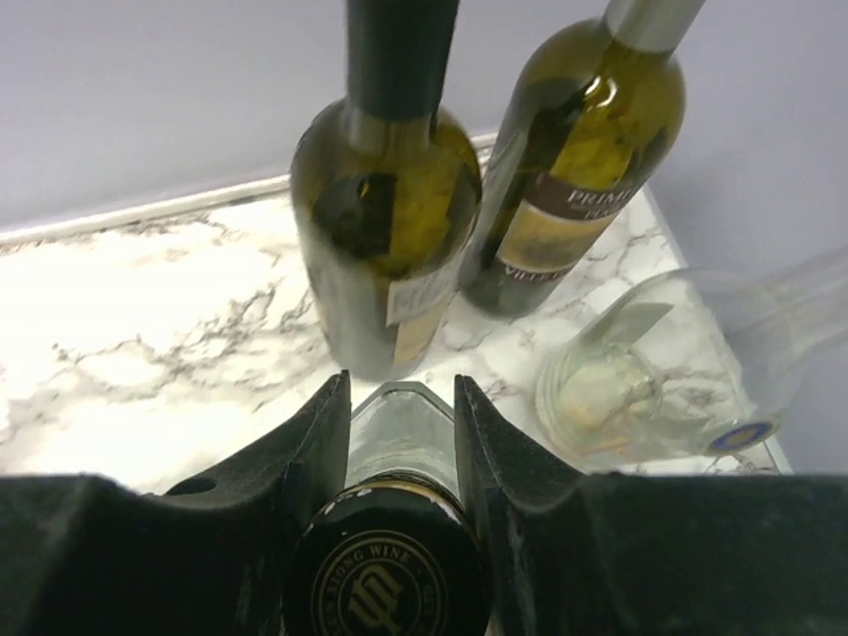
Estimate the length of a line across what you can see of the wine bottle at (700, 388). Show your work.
Real size ≈ 8.6 cm
Edge pixels: (684, 269), (709, 456)
Size in the image = √((709 - 684)² + (456 - 269)²) = 189 px
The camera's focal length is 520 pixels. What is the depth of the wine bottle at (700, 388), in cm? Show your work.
Distance = focal length · real size / size in the image = 520 · 8.6 / 189 = 23.7 cm
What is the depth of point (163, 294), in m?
0.365
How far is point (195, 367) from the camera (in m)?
0.350
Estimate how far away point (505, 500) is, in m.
0.066
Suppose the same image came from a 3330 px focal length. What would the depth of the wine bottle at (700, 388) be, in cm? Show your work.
Distance = focal length · real size / size in the image = 3330 · 8.6 / 189 = 151.5 cm
